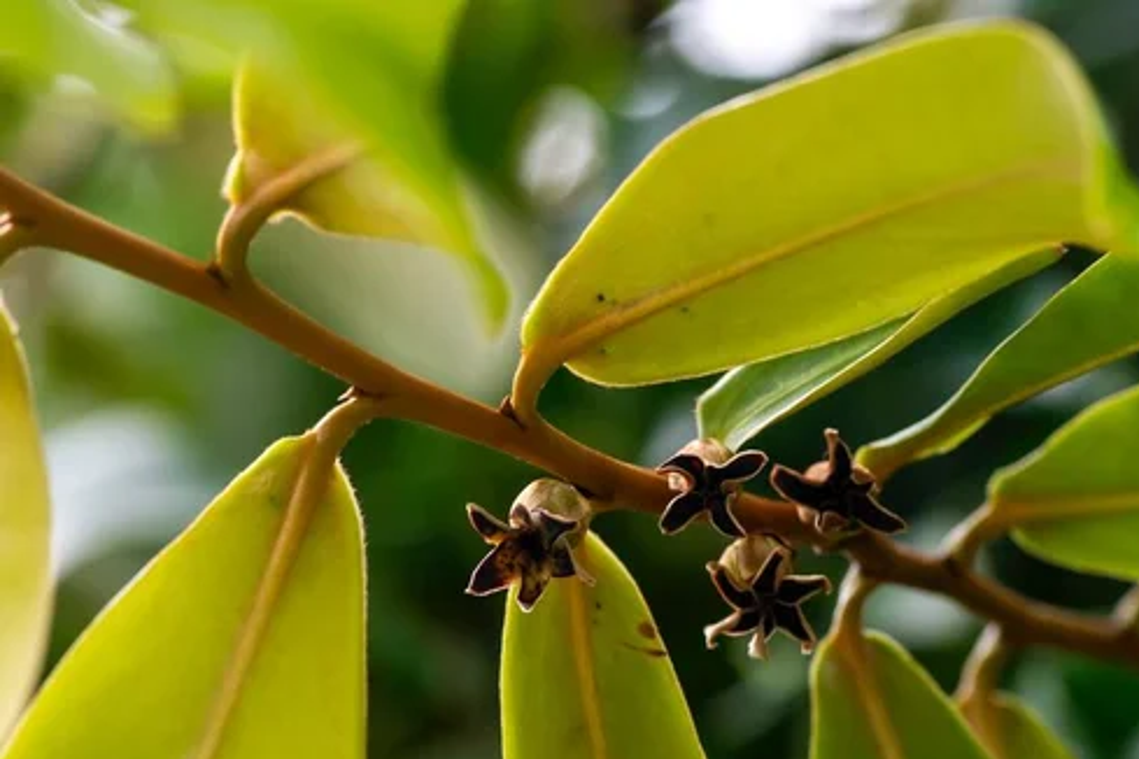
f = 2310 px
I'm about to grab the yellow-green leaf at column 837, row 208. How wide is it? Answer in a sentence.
From the image, the width of the yellow-green leaf at column 837, row 208 is estimated at 2.0cm.
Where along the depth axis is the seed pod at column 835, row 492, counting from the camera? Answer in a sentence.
Seen from the camera, the seed pod at column 835, row 492 lies at a depth of 21.1cm.
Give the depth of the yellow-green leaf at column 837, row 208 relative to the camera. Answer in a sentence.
Looking through the camera, the yellow-green leaf at column 837, row 208 is about 18.3cm away.
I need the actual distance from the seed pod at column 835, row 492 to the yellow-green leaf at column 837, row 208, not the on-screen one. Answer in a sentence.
The distance separating the seed pod at column 835, row 492 and the yellow-green leaf at column 837, row 208 is roughly 3.6cm.
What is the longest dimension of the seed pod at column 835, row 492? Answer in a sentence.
The longest side of the seed pod at column 835, row 492 is approximately 1.3cm.
